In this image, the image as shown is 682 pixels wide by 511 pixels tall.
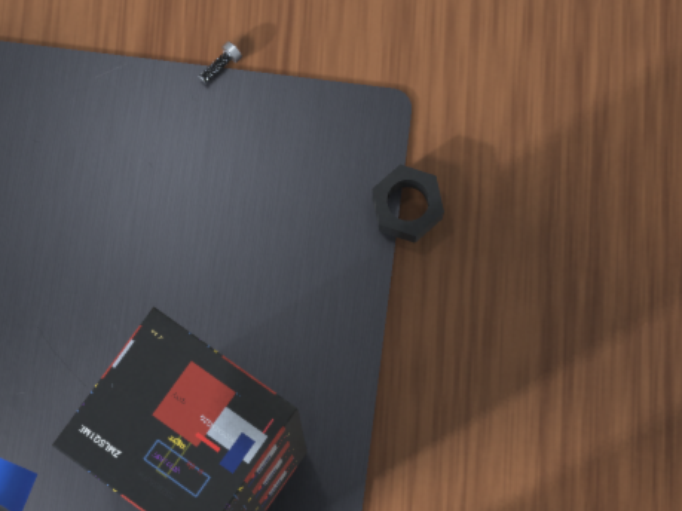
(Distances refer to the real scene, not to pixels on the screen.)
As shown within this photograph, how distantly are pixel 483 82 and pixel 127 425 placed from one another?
1.034 feet

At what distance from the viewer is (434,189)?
3.099ft

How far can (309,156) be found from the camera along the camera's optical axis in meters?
0.96

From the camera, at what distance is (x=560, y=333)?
3.120 ft

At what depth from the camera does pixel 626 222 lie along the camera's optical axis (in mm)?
962

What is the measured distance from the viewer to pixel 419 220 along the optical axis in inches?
37.07

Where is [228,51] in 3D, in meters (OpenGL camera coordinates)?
(-0.057, 0.103, -0.964)

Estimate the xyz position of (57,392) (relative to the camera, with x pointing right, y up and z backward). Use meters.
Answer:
(-0.139, -0.067, -0.943)

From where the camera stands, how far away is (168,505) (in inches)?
29.23

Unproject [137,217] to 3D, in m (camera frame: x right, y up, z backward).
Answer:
(-0.102, 0.019, -0.960)

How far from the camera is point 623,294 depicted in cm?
95.5

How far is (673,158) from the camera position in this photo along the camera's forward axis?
0.97m

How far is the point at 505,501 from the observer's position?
936 mm
